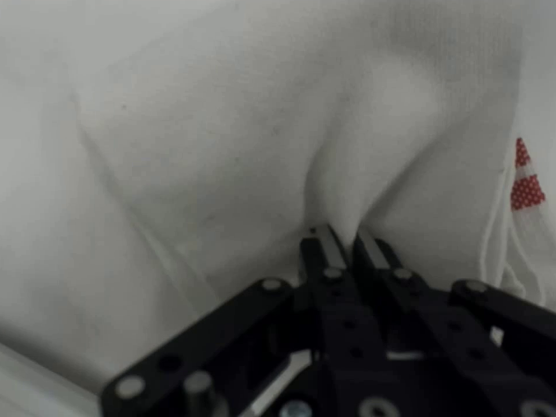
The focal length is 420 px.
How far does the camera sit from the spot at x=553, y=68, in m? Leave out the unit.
0.165

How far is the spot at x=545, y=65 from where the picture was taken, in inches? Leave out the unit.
6.5

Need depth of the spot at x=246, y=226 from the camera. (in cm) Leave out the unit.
16.9

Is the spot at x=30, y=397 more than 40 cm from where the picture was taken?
no

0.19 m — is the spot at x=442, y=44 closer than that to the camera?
yes

